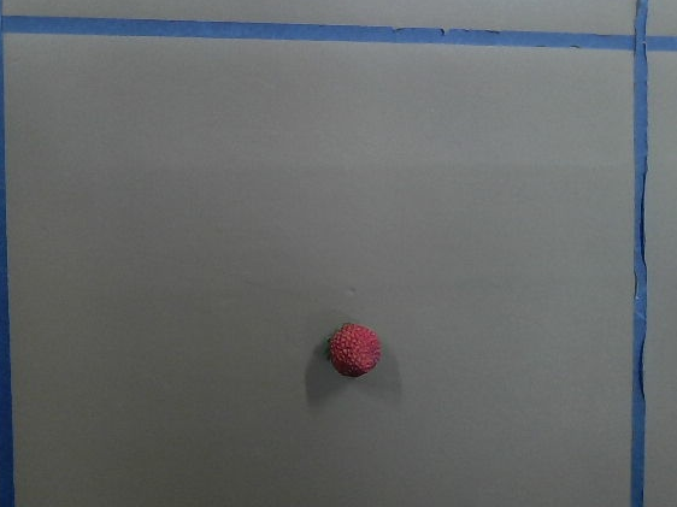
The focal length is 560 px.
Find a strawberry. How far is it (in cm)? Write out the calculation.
Location: (355, 345)
Edges: (336, 368), (372, 331)
Apparent span = √((372 − 336)² + (368 − 331)²) = 52 px
Real span ≈ 3.0 cm
Depth = focal length × real span / apparent span = 560 × 3.0 / 52 = 32.3 cm
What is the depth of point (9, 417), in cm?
32.3
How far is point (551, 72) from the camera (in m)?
0.360
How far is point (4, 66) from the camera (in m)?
0.318
